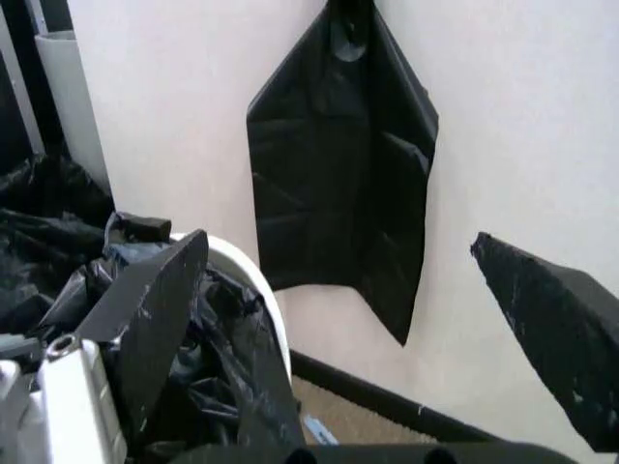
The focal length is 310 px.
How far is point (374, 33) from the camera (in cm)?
40.0
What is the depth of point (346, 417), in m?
0.644
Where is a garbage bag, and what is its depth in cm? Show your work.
Position in the image: (342, 121)
Endpoints: (251, 156), (428, 176)
Apparent size = √((428 − 251)² + (176 − 156)²) = 178 px
Real size ≈ 25.5 cm
Distance = focal length × real size / apparent size = 310 × 25.5 / 178 = 44.4 cm
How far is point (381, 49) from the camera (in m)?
0.395
